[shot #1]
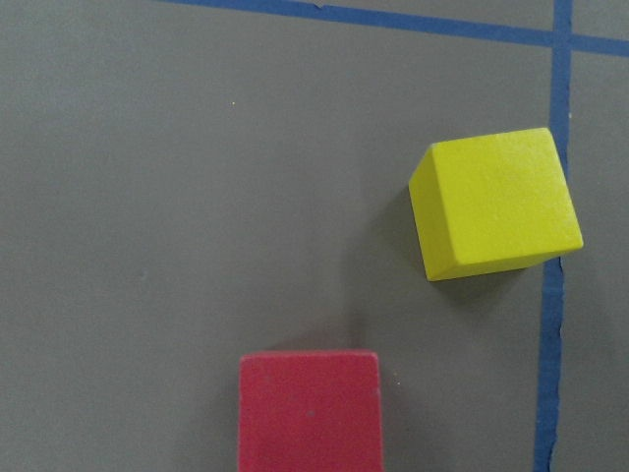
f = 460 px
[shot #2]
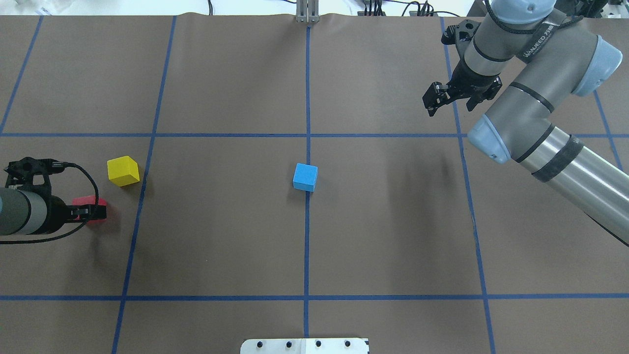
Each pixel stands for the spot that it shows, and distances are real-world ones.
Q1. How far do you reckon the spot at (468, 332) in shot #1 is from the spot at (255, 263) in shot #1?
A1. about 10.5 centimetres

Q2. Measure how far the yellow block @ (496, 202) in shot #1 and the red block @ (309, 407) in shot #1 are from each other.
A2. about 10.5 centimetres

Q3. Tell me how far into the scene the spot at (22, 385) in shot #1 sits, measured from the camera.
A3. about 21.4 centimetres

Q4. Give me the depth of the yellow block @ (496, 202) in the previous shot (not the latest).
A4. about 17.8 centimetres

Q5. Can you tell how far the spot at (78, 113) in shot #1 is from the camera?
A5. about 24.0 centimetres

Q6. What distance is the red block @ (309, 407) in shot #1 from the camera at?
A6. about 16.4 centimetres

